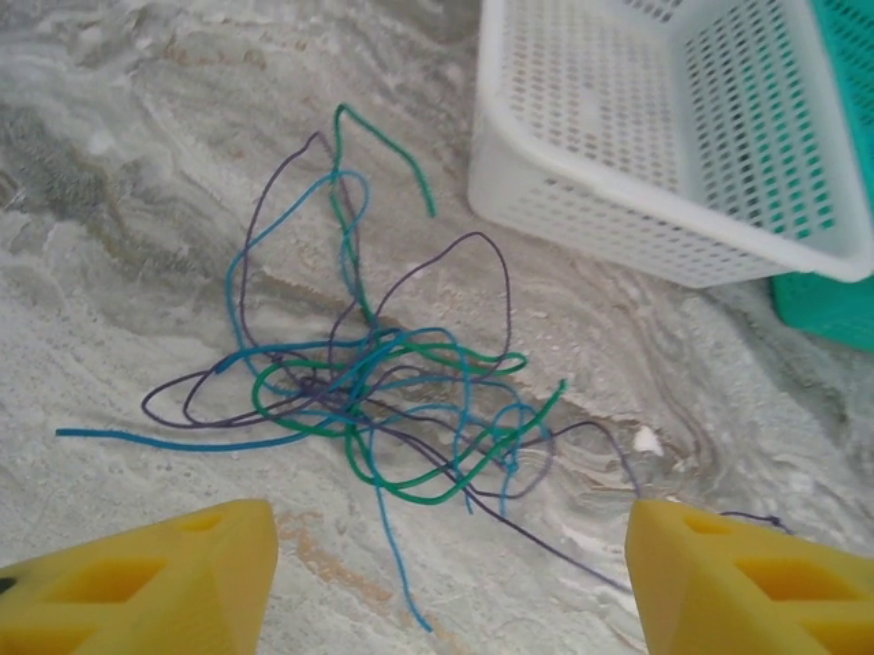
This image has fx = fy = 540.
[request] To push the white basket at (663,137) off the farther of the photo's left and right edges, which side of it do I poke, right or left?
[reply] right
[request] Which side of the white basket at (663,137) would you tap to send it away from the middle of the picture, left or right?
[reply] left
